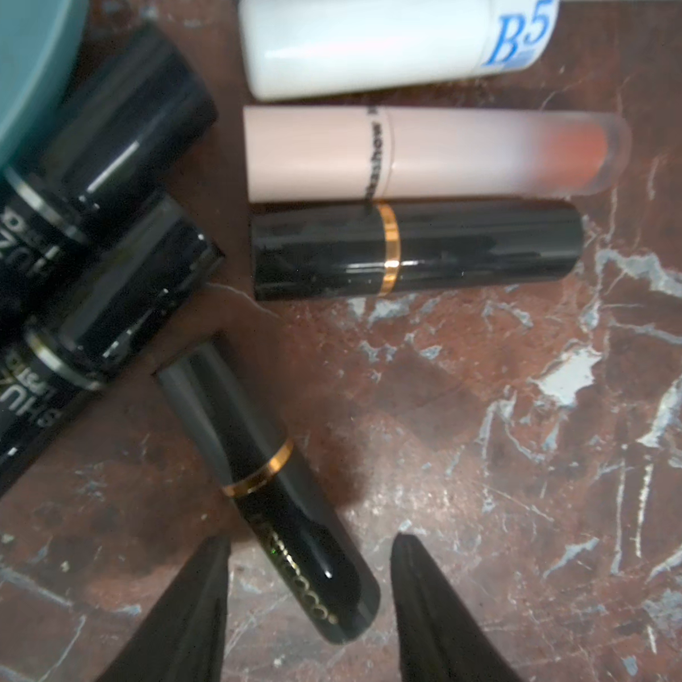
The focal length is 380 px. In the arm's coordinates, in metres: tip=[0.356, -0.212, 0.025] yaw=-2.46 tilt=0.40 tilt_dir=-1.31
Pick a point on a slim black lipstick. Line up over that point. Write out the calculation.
Slim black lipstick: pixel (266, 485)
Spot straight below the gripper: (309, 555)
Error right in the image ~ -0.011 m
Error up in the image ~ 0.020 m
Image right, in the arm's axes = (cos(yaw), sin(yaw)) = (cos(-2.46), sin(-2.46)) = (-0.777, -0.630)
Image up, in the arm's axes = (-sin(yaw), cos(yaw)) = (0.630, -0.777)
Move = error right * image right + error up * image up = -0.011 * (-0.777, -0.630) + 0.020 * (0.630, -0.777) = (0.021, -0.009) m
Target = tip + move = (0.356, -0.212) + (0.021, -0.009) = (0.377, -0.221) m
Distance to move = sqrt(0.021**2 + (-0.009)**2) = 0.023 m
Lined up before the move (within 0.02 m)? 0.023 >= 0.02, so no
